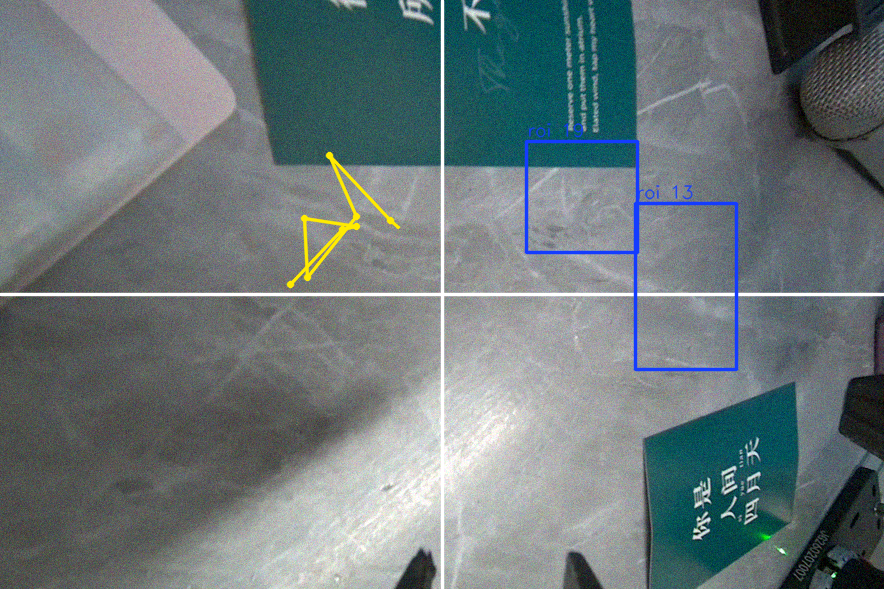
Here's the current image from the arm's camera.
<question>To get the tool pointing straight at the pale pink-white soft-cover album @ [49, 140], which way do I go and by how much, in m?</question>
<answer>0.10 metres left; 0.08 metres up</answer>
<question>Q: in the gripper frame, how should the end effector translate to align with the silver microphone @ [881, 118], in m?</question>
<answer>0.20 metres right; 0.09 metres up</answer>
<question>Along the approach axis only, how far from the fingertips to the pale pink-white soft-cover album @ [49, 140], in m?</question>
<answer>0.04 metres</answer>
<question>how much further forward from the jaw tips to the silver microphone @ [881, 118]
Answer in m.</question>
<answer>0.18 metres</answer>
